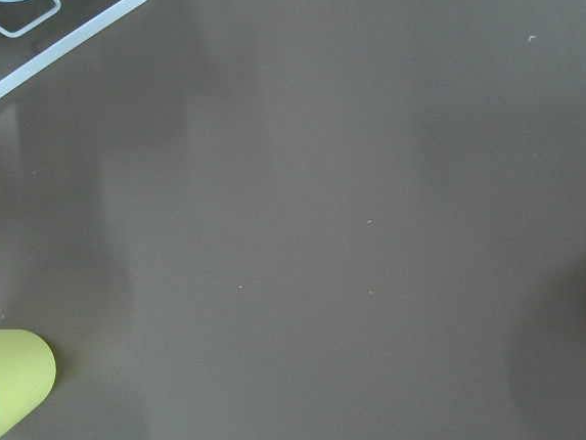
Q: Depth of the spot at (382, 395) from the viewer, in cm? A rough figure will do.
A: 32
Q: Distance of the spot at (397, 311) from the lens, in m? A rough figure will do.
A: 0.32
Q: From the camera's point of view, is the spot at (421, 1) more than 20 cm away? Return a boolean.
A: true
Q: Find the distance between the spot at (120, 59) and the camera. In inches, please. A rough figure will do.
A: 14
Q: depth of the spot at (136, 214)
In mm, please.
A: 334
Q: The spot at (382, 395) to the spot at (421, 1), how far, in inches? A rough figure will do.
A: 11
